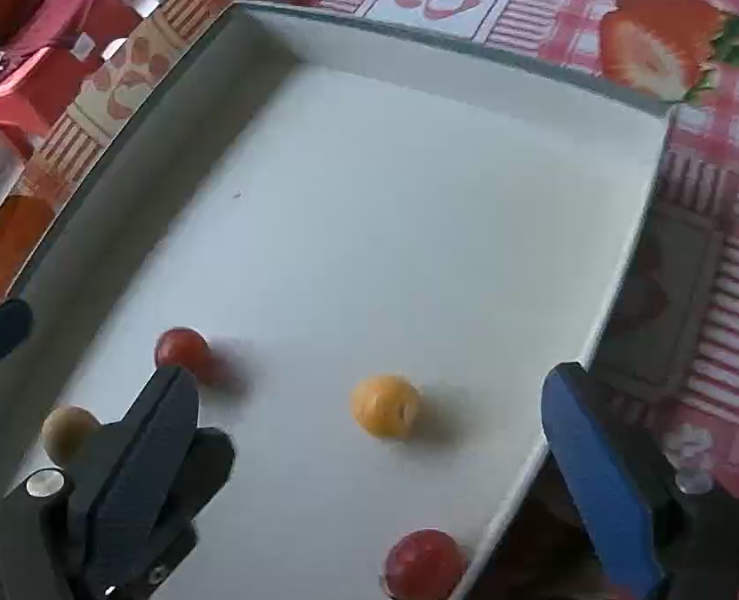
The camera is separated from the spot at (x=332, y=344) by 193 mm.
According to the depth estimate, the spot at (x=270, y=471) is 180 mm from the camera.
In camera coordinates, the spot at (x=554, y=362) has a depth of 171 mm.
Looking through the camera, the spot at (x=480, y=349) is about 179 mm away.
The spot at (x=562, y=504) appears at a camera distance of 157 mm.
